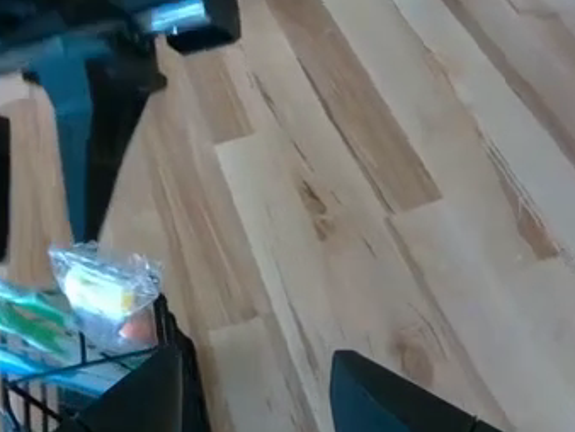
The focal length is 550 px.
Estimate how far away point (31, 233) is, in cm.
40.0
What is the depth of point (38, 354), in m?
0.241
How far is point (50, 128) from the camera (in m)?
0.449
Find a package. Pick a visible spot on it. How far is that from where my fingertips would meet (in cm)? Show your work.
Where the fingertips would meet: pixel (260, 383), depth ≈ 11.0 cm
Package: pixel (109, 283), depth ≈ 14.7 cm
Forward = object depth - fingertip depth = 14.7 - 11.0 = 3.7 cm
Right of the fingertips ≈ -3.6 cm
Down from the fingertips ≈ -2.0 cm
Distance = √(forward² + right² + down²) = √(3.7² + (-3.6)² + (-2.0)²) = 5.5 cm
